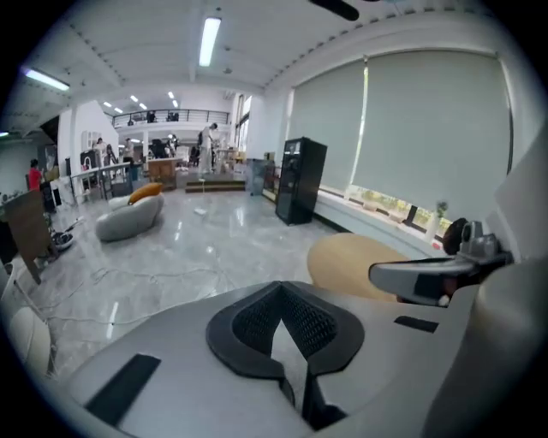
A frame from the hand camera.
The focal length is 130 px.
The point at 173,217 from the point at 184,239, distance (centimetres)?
63.9 cm.

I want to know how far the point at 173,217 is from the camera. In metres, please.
1.447 m.

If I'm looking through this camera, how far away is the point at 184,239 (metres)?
1.088 m.

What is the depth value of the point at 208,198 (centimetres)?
233.1 cm.

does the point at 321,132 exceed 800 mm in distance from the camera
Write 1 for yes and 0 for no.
1

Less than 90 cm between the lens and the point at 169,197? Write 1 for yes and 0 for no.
0

